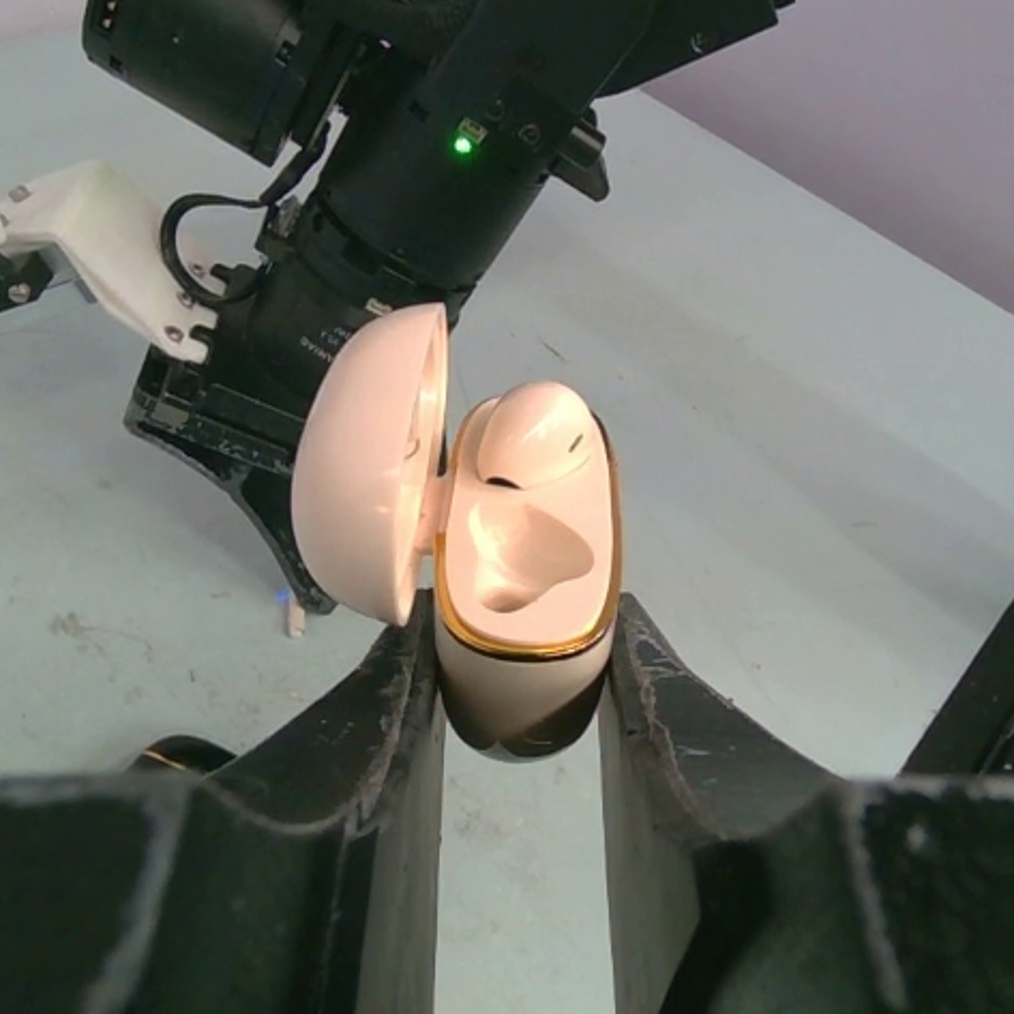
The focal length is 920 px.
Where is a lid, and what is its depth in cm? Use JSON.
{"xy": [374, 425], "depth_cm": 10.4}
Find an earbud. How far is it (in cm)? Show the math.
Pixel: (539, 446)
Edges: (483, 435), (594, 435)
Apparent span = 594 - 483 = 111 px
Real span ≈ 1.5 cm
Distance from the camera = focal length · real span / apparent span = 920 · 1.5 / 111 = 12.4 cm
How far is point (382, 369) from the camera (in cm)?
11.1
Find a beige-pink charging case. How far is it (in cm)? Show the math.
Pixel: (526, 543)
Edges: (332, 367), (606, 662)
Apparent span = √((606 - 332)² + (662 - 367)²) = 403 px
Real span ≈ 4.8 cm
Distance from the camera = focal length · real span / apparent span = 920 · 4.8 / 403 = 11.0 cm
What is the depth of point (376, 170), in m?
0.246
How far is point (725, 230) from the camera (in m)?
0.643
